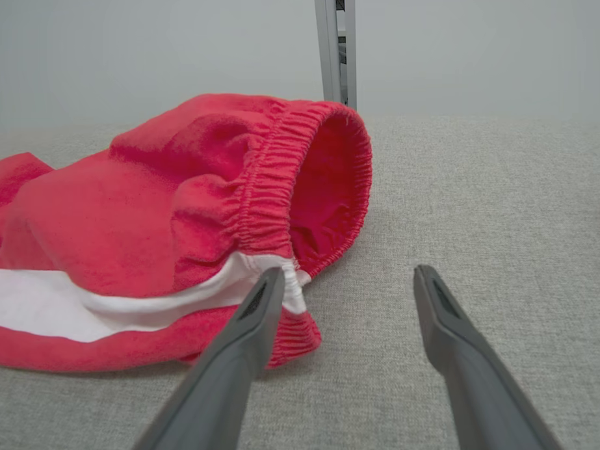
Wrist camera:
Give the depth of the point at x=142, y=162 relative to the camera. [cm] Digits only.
19.4
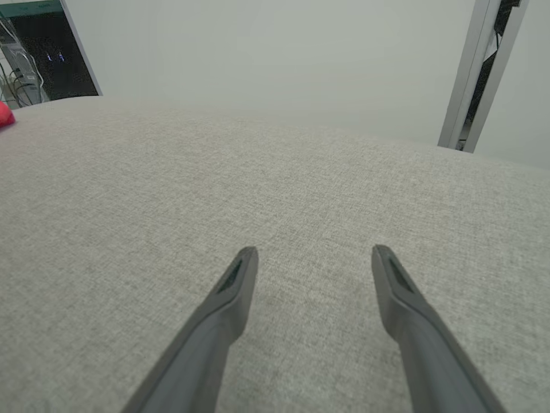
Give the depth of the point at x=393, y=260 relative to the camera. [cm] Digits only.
8.9
